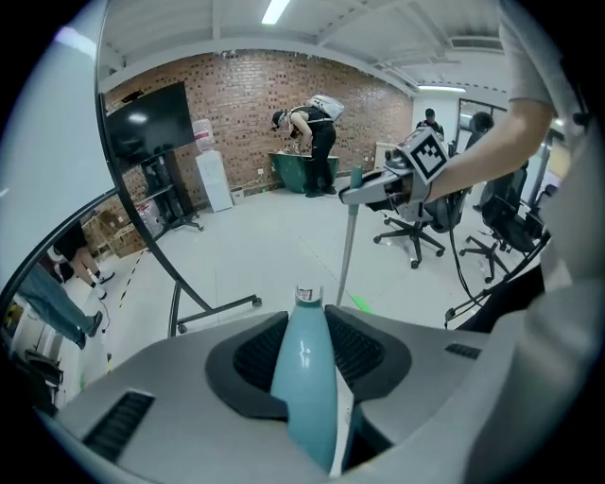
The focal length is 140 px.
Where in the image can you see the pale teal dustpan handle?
(307,379)

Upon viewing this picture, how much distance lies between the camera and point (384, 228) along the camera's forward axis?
4.447 feet

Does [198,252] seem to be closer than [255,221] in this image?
Yes

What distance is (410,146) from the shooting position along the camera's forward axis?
150 mm

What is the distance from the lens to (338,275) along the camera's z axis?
0.945 metres

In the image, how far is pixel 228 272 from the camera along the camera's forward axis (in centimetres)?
100.1

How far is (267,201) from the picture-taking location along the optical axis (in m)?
2.029

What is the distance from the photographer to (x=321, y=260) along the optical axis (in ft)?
3.505

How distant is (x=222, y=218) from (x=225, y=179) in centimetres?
60.3

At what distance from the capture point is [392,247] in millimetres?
1127

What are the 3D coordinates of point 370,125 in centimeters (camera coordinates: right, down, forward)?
(151.5, -259.9, 253.3)

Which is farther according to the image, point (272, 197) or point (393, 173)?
point (272, 197)

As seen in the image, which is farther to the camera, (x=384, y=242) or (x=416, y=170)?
(x=384, y=242)

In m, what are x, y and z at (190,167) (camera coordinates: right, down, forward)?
(-1.672, -1.063, 1.644)

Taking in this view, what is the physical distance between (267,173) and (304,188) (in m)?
0.726

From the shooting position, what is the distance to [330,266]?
1018mm

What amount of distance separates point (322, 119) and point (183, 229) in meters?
2.283

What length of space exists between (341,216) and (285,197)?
3.244ft
